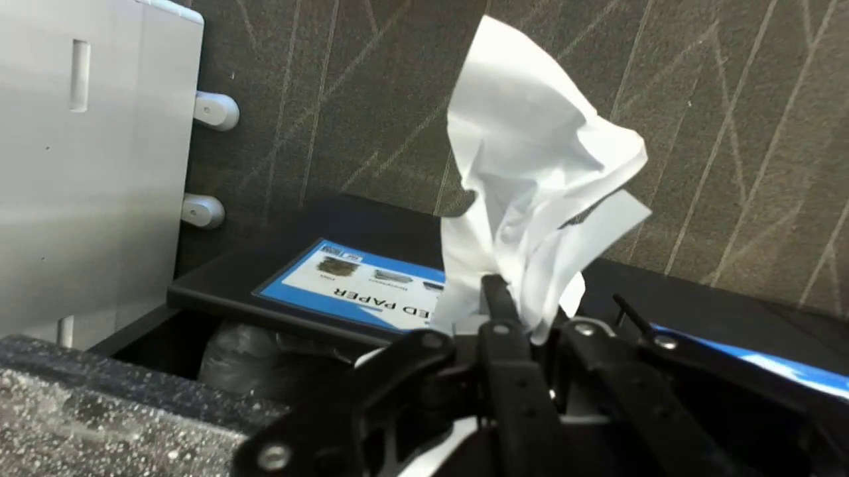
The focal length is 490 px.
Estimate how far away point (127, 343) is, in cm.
39.5
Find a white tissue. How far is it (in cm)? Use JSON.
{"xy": [546, 158], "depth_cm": 15.1}
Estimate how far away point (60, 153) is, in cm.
72.2
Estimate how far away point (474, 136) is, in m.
0.155
